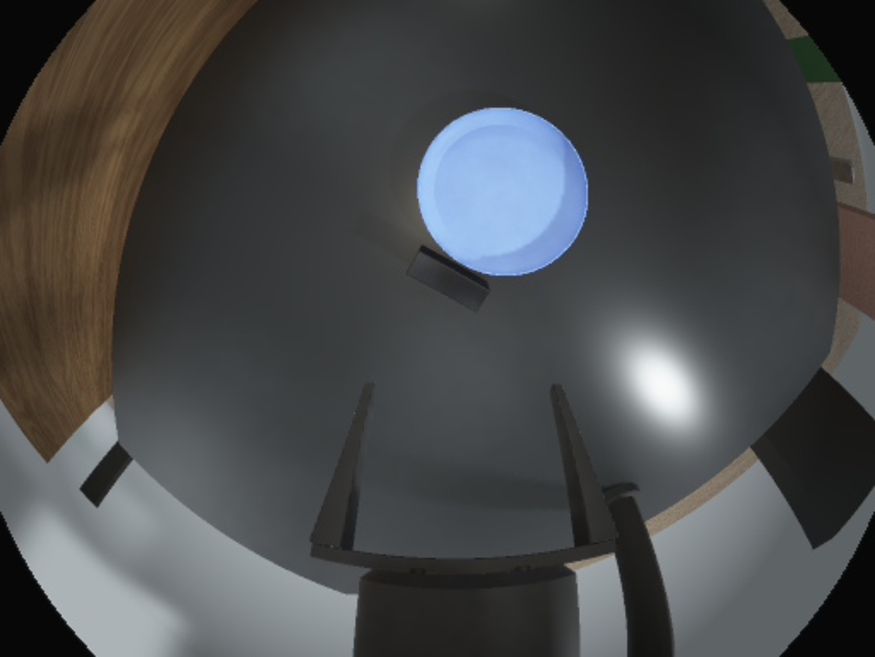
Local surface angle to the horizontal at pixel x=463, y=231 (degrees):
1
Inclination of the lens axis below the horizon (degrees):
63
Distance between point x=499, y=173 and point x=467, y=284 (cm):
9.1
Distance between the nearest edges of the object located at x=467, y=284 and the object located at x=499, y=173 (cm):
0.5
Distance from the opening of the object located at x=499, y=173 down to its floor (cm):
1.1
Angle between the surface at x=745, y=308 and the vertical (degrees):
90
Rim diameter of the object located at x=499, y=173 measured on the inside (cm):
13.1
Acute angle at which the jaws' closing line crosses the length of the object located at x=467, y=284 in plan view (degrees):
29
